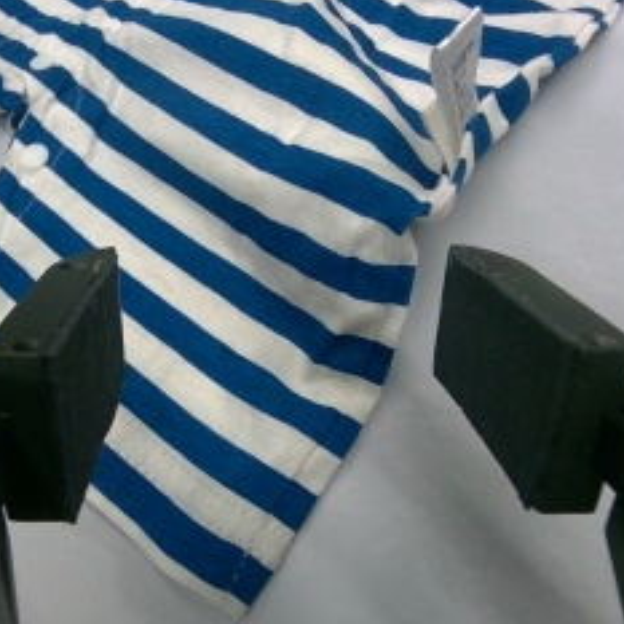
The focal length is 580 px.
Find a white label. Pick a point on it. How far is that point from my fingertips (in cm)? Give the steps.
Where the fingertips would meet: at (286, 336), depth ≈ 11.2 cm
White label: at (456, 54), depth ≈ 11.0 cm
Forward = object depth − fingertip depth = 11.0 − 11.2 = -0.2 cm
Right of the fingertips ≈ 3.2 cm
Down from the fingertips ≈ -5.4 cm
Straight-line distance = √(forward² + right² + down²) = √((-0.2)² + 3.2² + (-5.4)²) = 6.3 cm
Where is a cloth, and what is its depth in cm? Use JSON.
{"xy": [223, 151], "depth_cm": 14.8}
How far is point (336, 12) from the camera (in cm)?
16.8
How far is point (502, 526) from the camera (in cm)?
11.4
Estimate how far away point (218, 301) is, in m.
0.152
